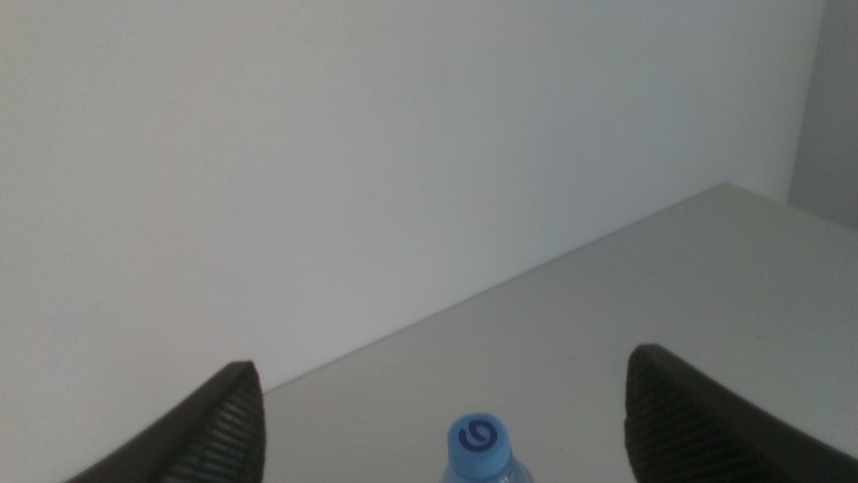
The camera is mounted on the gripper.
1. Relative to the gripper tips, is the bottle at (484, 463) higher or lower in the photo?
lower
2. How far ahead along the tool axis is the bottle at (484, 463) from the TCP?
roughly 14.2 cm
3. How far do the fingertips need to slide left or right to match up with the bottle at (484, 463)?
right 2.4 cm
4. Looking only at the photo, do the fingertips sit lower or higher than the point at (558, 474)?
higher
